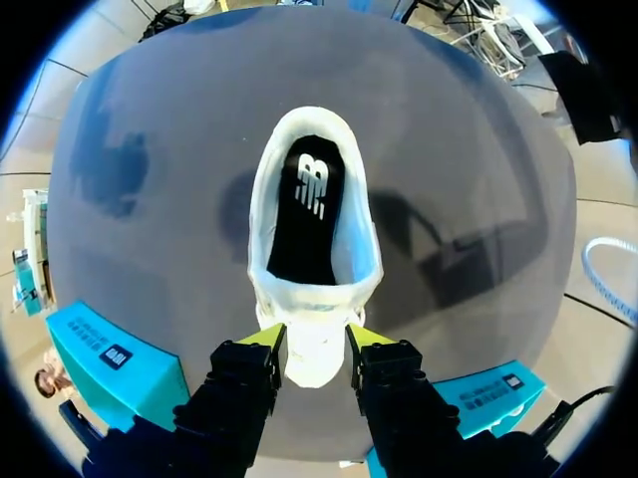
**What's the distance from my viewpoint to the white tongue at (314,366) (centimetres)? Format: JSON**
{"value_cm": 18.2}

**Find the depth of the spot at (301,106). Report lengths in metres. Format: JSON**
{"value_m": 0.218}

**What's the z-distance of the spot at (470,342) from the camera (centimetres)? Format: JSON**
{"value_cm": 27.2}

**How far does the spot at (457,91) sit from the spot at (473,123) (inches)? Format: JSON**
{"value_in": 2.4}

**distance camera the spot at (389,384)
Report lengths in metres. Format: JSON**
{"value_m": 0.063}

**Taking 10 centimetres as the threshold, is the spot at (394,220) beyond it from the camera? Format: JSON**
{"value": true}

